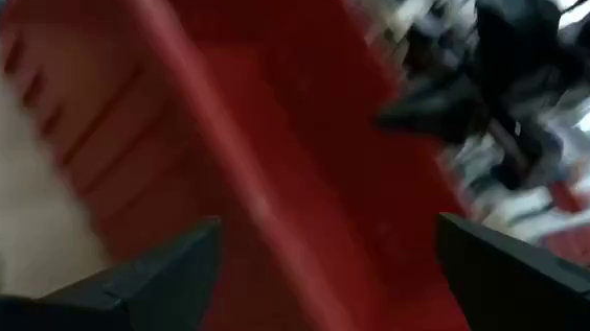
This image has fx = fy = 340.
**please estimate depth for the point at (522,312)
A rough figure will do.**
69 mm

**Estimate the camera's range to the point at (159,256). A rough figure will do.**
74 mm

**What distance is the point at (162,273) from the camera at? A rough figure will do.**
69 mm

